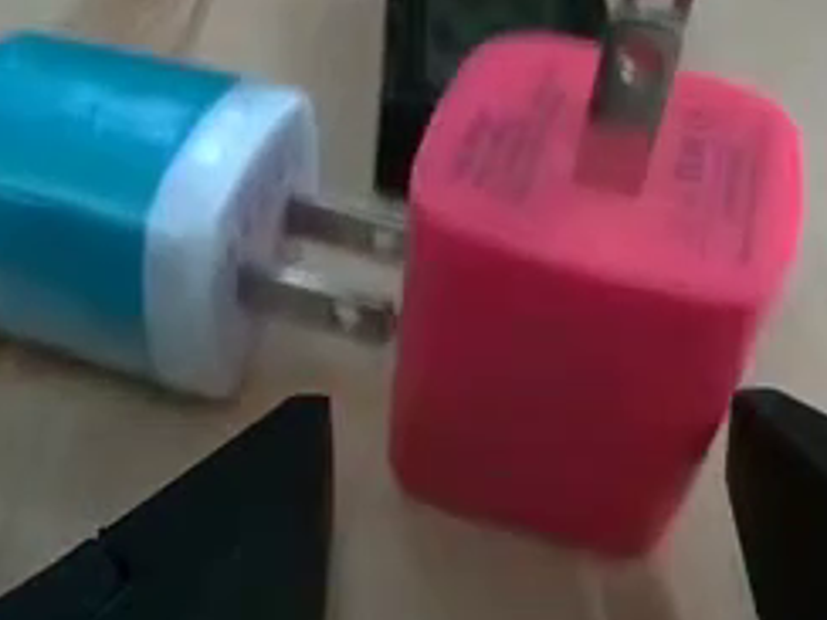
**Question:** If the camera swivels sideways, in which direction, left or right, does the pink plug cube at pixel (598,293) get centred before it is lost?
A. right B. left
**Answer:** A

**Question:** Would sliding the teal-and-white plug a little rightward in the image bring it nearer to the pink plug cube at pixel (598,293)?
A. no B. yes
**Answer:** B

